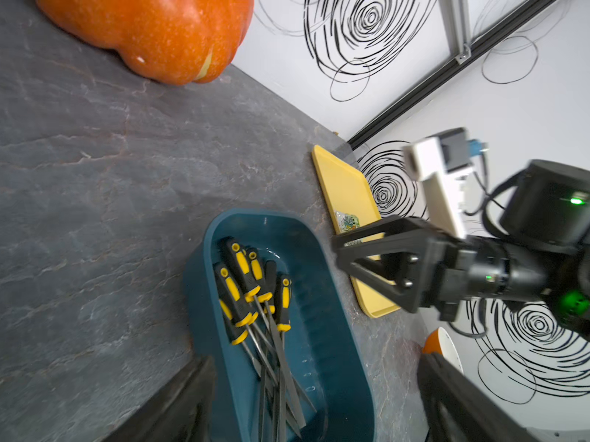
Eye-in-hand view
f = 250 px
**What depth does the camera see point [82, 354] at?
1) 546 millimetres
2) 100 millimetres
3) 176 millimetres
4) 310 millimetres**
3) 176 millimetres

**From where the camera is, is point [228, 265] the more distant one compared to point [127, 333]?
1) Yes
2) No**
1) Yes

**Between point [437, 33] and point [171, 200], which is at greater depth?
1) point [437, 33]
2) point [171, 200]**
1) point [437, 33]

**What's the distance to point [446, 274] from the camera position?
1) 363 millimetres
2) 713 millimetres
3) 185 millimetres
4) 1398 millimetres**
3) 185 millimetres

